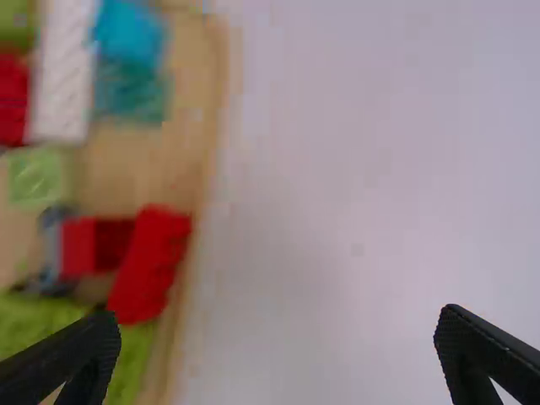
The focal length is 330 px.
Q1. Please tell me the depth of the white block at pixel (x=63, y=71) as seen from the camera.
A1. 7.9 in or so.

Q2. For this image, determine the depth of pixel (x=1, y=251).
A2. 8.2 in, roughly.

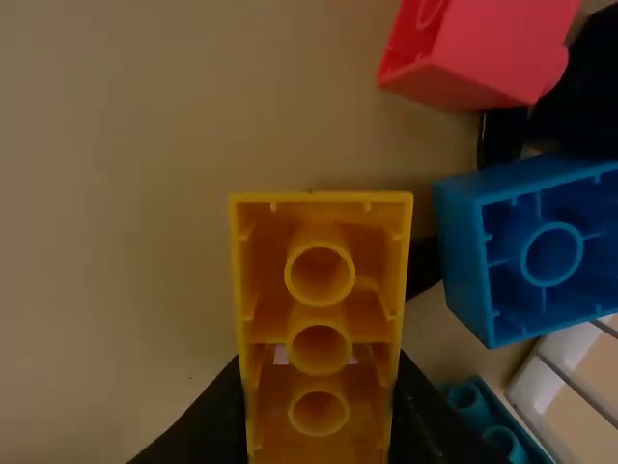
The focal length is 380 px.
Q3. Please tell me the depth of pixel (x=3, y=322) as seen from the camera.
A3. 3.7 in or so.

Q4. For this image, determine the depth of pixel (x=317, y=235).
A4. 2.9 in, roughly.

